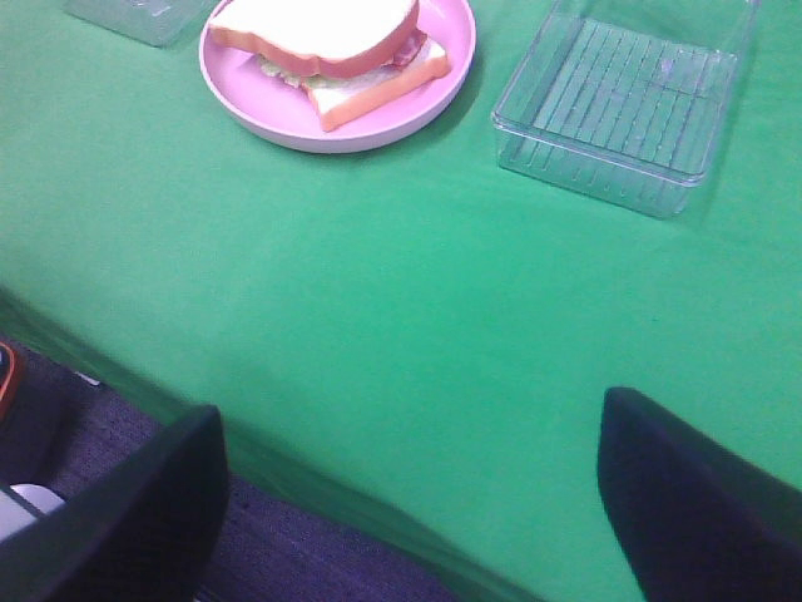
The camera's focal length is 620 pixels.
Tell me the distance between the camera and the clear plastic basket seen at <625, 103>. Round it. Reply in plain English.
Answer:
Somewhere near 0.46 m.
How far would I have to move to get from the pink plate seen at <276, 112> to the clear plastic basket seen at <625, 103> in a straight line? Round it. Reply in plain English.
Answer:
approx 0.25 m
